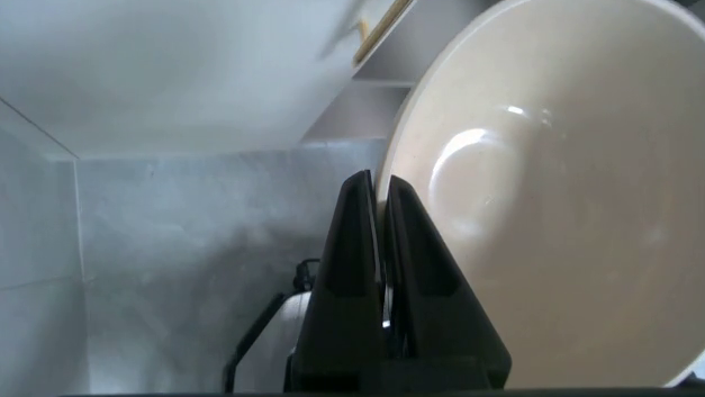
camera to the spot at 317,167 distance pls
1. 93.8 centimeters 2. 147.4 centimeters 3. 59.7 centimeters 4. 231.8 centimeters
1. 93.8 centimeters
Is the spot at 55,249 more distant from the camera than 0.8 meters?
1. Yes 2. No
2. No
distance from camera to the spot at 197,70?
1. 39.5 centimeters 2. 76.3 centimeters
1. 39.5 centimeters
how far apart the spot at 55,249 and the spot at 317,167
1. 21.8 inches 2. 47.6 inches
1. 21.8 inches
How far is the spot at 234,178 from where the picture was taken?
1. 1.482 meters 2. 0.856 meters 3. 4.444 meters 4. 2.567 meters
2. 0.856 meters
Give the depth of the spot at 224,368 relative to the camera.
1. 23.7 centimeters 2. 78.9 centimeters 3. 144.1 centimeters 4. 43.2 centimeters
2. 78.9 centimeters
